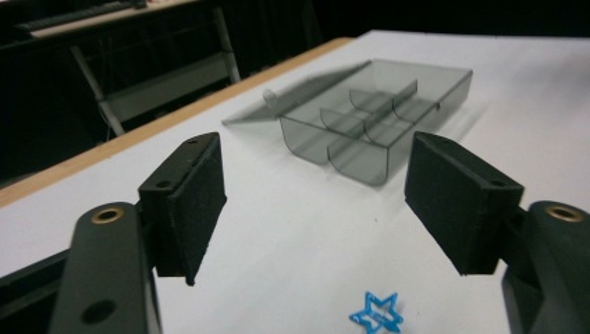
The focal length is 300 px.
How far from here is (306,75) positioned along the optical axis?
0.527 meters

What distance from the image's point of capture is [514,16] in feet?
2.370

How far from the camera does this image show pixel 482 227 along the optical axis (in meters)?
0.075

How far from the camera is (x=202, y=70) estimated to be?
75.56 inches

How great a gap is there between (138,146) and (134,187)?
10.0 cm

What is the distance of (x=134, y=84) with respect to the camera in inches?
79.10

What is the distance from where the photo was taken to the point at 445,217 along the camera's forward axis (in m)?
0.088

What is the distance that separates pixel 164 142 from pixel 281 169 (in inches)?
7.44

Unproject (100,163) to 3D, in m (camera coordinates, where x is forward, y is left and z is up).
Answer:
(0.385, 0.249, 0.005)

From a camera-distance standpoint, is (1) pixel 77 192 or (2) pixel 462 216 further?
(1) pixel 77 192

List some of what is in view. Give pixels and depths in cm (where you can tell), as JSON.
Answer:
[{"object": "star", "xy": [376, 313], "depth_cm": 17.7}, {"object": "box", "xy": [361, 116]}]

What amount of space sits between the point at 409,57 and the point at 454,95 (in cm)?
25.1

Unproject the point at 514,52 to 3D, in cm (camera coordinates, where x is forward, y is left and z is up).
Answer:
(47.1, -34.4, 18.1)

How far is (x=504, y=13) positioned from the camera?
0.739 metres

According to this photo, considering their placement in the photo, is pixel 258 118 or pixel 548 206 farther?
pixel 258 118

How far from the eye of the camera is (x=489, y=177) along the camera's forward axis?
75 millimetres

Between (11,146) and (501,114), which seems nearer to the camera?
(501,114)
